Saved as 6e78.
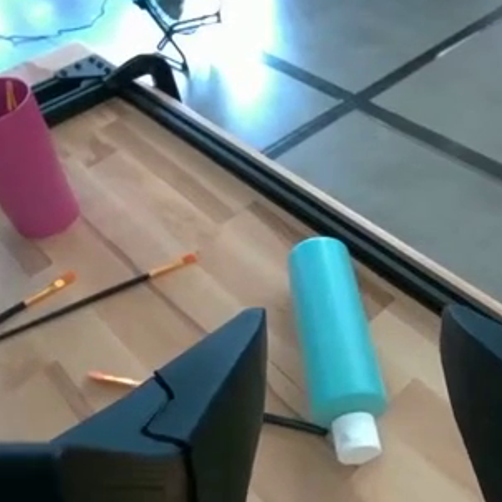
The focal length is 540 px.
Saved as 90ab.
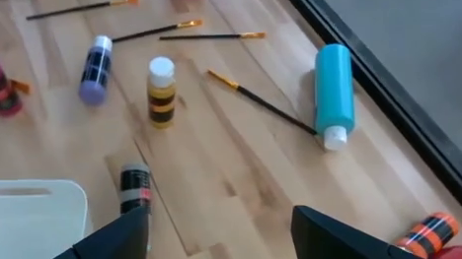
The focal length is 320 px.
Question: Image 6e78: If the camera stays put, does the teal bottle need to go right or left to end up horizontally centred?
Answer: left

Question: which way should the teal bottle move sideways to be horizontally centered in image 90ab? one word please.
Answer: left

